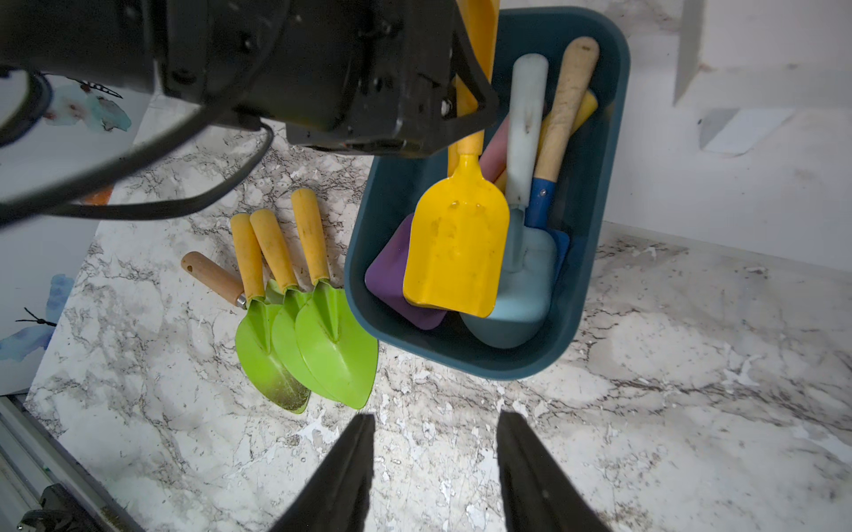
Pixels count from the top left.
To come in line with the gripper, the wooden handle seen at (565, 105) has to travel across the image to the left.
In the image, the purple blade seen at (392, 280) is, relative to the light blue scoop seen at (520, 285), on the left.
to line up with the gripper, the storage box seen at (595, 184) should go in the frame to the left.
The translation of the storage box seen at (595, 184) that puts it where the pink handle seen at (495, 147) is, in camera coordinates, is 2.0in left, 1.6in up and 2.0in forward.
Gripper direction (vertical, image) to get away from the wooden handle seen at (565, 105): down.
